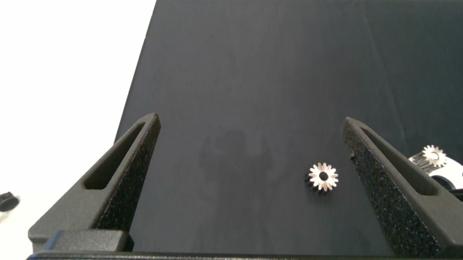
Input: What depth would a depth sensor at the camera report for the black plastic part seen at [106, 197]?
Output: 7.3 cm
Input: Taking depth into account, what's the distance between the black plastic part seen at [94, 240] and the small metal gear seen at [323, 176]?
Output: 42.1 cm
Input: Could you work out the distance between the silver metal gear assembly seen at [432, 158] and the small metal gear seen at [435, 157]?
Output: 0.8 cm
